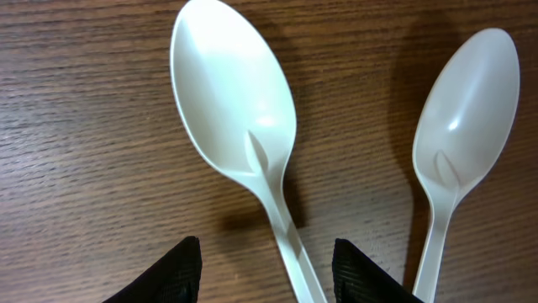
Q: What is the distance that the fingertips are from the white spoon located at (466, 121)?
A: Around 8.8 cm to the white spoon located at (466, 121).
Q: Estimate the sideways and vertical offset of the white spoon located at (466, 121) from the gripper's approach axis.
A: The alignment correction needed for the white spoon located at (466, 121) in the tool frame is 7.4 cm to the right and 3.9 cm up.
